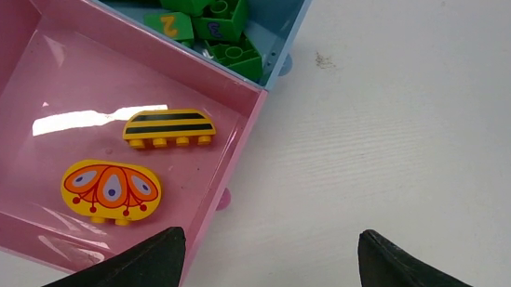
- Toward which side edge of the image should the small rectangular plastic tray at pixel (73, 69) be moved to line up with the gripper?
- right
- Would the fingertips move past the small rectangular plastic tray at pixel (73, 69) with the gripper advancing 20 cm? Return a boolean.
- true
